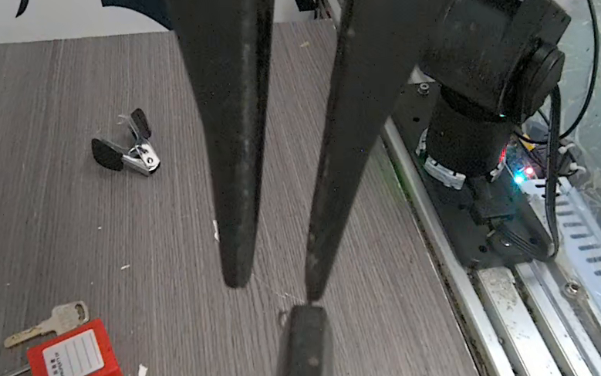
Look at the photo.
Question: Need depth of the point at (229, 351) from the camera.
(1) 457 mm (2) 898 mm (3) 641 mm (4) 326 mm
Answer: 4

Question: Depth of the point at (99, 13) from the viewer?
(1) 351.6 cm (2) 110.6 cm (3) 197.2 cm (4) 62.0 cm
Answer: 4

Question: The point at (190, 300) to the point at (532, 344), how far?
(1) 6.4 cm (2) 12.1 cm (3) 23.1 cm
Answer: 3

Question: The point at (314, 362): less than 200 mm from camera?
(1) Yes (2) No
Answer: 1

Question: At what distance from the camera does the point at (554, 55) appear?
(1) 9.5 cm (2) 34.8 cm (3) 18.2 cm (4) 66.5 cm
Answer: 2

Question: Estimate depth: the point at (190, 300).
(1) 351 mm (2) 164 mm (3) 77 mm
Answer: 1

